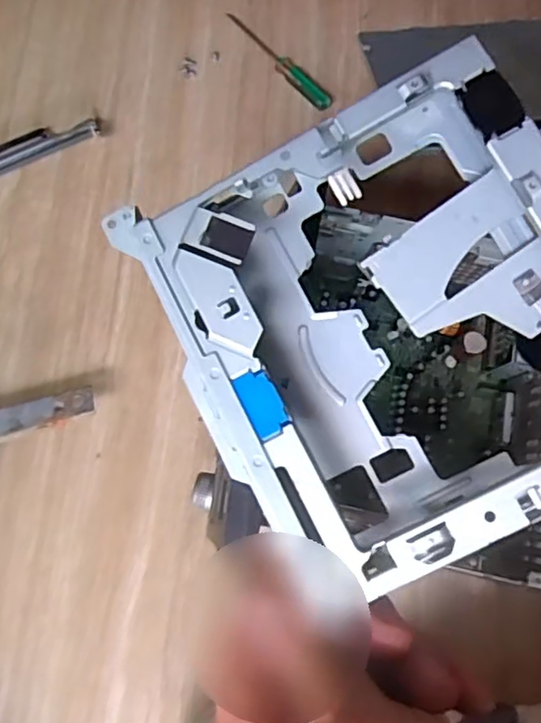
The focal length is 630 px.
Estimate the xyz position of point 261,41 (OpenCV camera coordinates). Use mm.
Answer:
(-8, -263, 509)

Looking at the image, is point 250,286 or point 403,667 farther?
point 250,286

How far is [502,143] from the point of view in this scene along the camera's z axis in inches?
7.57

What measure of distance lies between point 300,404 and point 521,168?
102mm

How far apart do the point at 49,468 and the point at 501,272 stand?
327 millimetres

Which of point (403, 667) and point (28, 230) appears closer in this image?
point (403, 667)

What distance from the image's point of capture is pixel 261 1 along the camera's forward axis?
0.52m

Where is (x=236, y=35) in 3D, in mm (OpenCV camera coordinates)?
(-28, -269, 508)

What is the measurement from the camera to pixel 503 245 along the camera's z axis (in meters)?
0.21

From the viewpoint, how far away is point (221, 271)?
0.20m

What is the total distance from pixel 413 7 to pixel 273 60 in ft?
0.43

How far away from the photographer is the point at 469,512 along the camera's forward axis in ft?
0.61

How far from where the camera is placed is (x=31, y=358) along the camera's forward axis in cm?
43.8

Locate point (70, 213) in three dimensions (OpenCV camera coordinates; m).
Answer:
(-0.151, -0.111, 0.467)

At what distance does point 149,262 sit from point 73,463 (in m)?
0.26

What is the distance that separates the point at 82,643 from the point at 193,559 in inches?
3.38

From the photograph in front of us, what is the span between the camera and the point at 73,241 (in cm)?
46.4

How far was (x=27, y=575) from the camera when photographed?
1.348 feet

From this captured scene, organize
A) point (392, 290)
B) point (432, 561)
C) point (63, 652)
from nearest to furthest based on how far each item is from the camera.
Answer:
1. point (432, 561)
2. point (392, 290)
3. point (63, 652)

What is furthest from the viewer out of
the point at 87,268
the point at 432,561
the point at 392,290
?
the point at 87,268

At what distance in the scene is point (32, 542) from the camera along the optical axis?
0.41m

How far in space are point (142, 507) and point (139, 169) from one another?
0.822 feet

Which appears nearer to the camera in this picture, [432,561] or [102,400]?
[432,561]
